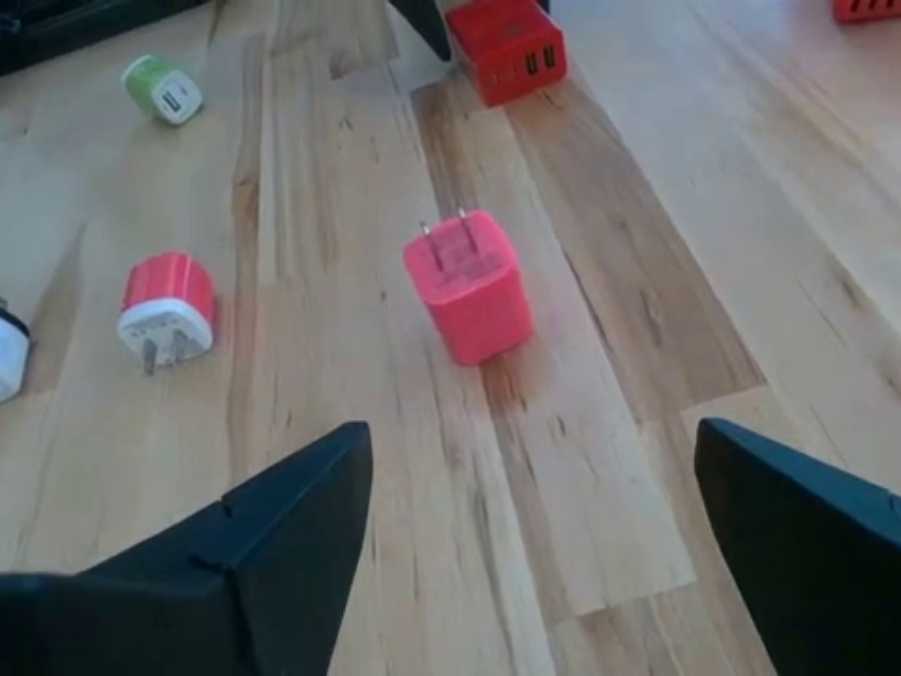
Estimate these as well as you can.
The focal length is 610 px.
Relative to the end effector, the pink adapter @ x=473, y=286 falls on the left.
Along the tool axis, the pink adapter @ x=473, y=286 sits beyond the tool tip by 90 millimetres.
